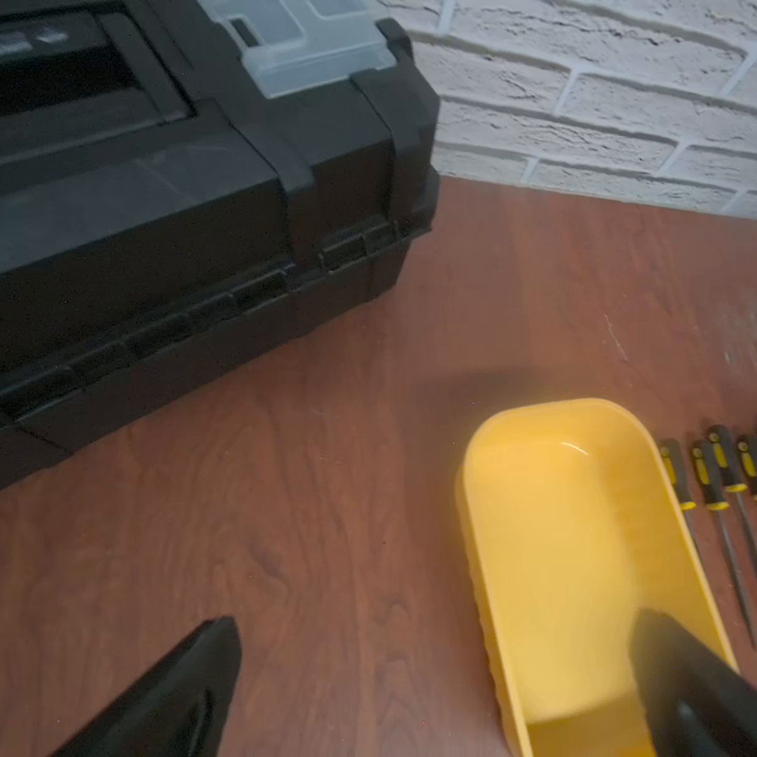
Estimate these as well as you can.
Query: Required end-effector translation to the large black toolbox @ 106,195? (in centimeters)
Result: Left by 14.5 centimeters, up by 7.5 centimeters, forward by 13.8 centimeters
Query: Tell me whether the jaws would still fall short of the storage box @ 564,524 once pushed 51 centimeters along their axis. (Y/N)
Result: N
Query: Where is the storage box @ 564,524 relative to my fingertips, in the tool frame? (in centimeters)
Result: Right by 10.7 centimeters, down by 17.3 centimeters, forward by 21.1 centimeters
